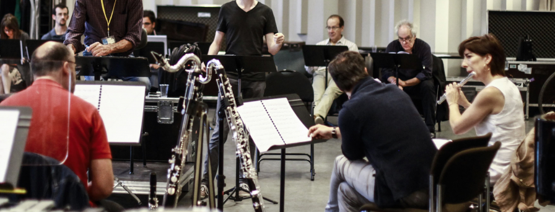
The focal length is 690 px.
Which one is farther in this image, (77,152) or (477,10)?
(477,10)

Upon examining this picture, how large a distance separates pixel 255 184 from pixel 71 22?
2148mm

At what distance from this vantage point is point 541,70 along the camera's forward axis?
359 inches

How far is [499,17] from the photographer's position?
9.66 meters

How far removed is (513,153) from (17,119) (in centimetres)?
246

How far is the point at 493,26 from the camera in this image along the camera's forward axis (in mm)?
9633

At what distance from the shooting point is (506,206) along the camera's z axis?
3292 millimetres

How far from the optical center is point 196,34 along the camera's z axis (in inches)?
377

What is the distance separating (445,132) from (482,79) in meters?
4.52

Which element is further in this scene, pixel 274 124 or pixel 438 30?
pixel 438 30

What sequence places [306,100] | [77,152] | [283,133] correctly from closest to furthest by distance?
[77,152] < [283,133] < [306,100]

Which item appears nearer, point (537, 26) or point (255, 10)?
point (255, 10)

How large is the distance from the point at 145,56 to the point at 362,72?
4187mm

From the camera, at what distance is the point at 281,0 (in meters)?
10.0

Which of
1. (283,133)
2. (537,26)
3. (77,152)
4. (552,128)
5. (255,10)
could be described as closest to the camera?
(77,152)

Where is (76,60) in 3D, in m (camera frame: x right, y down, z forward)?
(-1.20, -0.27, 4.08)

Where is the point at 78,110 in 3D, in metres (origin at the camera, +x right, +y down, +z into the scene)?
(-0.67, 0.02, 2.32)

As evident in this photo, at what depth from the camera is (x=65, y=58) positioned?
232cm

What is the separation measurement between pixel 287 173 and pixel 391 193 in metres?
2.71

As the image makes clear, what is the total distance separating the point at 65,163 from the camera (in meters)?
2.28

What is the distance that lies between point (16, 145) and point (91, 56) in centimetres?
258

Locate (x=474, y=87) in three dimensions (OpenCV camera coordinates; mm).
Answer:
(2299, -216, 8220)

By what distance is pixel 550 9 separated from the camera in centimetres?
987
